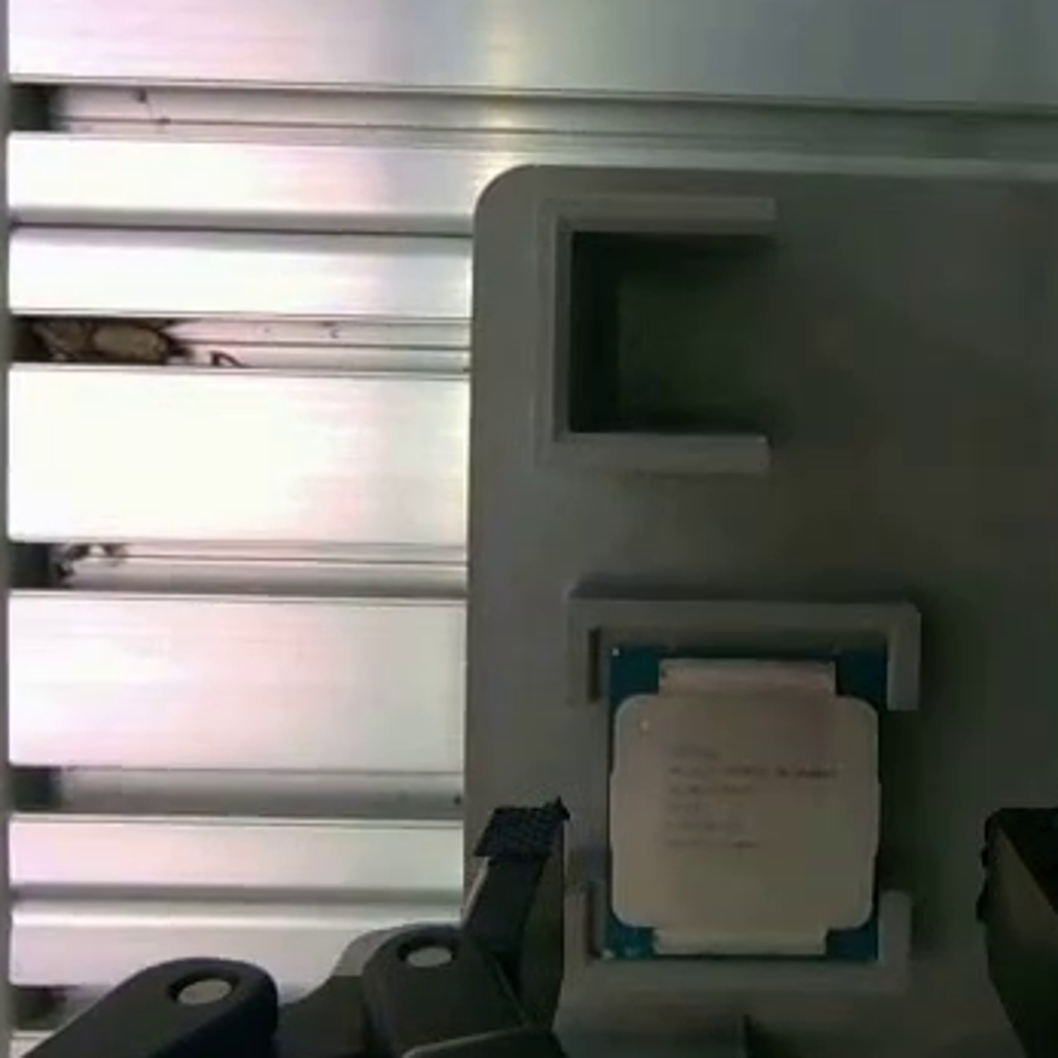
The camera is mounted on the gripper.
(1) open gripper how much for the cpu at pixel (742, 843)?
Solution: 4.4 cm
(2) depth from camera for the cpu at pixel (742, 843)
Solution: 19.4 cm
